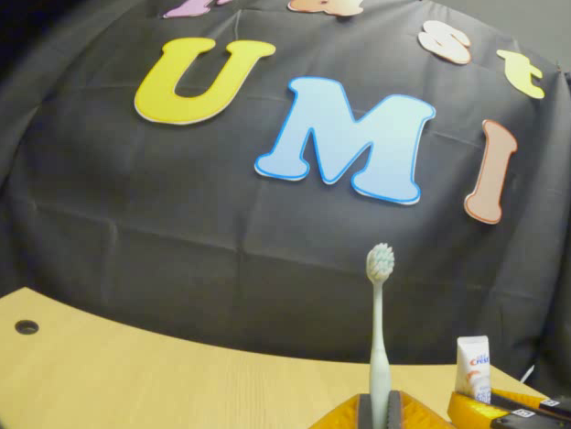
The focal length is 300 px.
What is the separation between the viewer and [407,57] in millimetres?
720

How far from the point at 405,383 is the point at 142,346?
52.9cm

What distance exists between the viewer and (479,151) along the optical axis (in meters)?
0.699

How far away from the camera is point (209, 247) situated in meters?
0.646

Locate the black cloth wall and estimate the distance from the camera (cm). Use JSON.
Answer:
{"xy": [160, 226], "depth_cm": 64.3}

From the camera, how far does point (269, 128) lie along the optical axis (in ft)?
2.222

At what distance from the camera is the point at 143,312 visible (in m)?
0.618

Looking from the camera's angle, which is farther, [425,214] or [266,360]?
[425,214]

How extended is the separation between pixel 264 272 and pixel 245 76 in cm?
55.2

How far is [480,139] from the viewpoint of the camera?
0.706m

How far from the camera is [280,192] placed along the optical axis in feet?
2.187

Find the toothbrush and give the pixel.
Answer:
(379, 337)

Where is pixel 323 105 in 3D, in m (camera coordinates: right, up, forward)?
(0.073, 0.307, 0.686)

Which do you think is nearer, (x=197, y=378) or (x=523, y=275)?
(x=197, y=378)

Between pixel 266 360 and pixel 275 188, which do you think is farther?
pixel 275 188

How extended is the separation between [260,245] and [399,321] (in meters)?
0.402

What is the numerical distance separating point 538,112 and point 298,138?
2.980ft

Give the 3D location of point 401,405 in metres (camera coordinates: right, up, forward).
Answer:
(0.045, -0.095, 0.096)

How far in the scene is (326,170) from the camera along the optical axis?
2.200 ft

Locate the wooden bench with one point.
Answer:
(142, 392)
